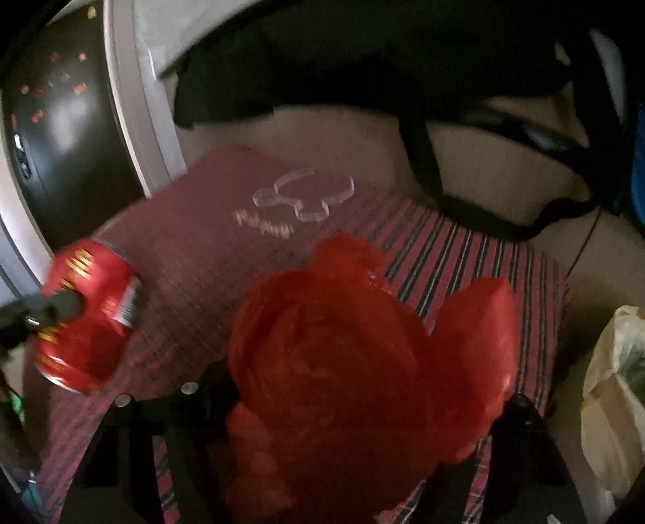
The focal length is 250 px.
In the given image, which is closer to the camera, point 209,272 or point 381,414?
point 381,414

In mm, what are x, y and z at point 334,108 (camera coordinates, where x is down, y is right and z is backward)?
(-202, 17, -257)

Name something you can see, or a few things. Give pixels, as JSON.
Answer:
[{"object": "crumpled translucent red plastic bag", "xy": [354, 363]}, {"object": "pale cream plastic bag", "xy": [616, 394]}]

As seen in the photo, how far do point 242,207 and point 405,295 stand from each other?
213mm

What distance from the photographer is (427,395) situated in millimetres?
62

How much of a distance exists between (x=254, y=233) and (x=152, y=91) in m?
0.69

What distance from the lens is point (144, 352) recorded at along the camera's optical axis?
14.7cm

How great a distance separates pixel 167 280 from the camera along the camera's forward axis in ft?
0.66

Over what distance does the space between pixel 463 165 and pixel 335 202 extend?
0.14 m

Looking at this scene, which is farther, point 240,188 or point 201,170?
point 201,170

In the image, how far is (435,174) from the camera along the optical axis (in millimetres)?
222

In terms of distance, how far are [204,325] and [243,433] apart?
0.391 ft

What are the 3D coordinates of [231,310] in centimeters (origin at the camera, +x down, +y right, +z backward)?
(2.7, -6.5, -17.2)

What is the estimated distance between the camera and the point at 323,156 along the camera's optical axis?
1.047ft

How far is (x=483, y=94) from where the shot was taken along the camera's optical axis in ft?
0.45

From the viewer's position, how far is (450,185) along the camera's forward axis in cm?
22.2

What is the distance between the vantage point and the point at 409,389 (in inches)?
2.44

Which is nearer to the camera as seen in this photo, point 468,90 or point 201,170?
point 468,90
